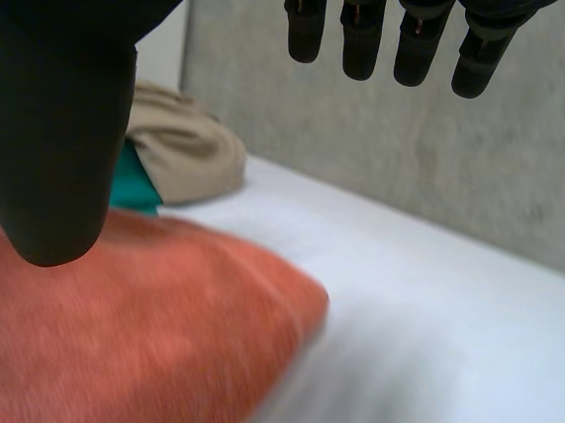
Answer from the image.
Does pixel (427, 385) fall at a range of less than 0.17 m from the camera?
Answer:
no
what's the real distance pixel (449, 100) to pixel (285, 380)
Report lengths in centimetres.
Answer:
Estimated: 52.2 cm.
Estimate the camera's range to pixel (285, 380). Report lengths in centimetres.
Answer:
24.7 cm, roughly.
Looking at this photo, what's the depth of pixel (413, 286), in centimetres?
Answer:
I'd estimate 40.7 cm.
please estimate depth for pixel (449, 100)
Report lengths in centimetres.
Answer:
Close to 60.2 cm.
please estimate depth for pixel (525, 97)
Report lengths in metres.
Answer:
Its depth is about 0.544 m.
